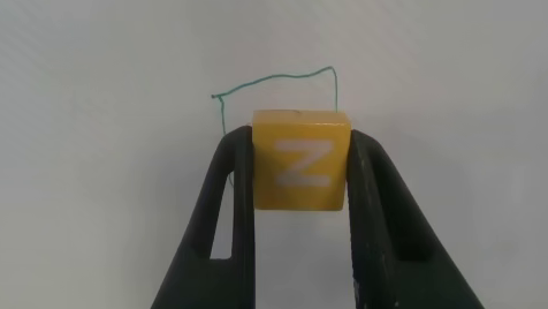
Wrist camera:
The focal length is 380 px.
1. In this picture, how far from the camera is the point at (501,296) in meters?
0.199
2. Estimate depth: the point at (451,63). (Unit: meters)
0.151
3. In this picture, how far from the camera is the point at (309,248) in meters?
0.182
4. The point at (423,285) closer than the point at (518,296)? True or false?
True.
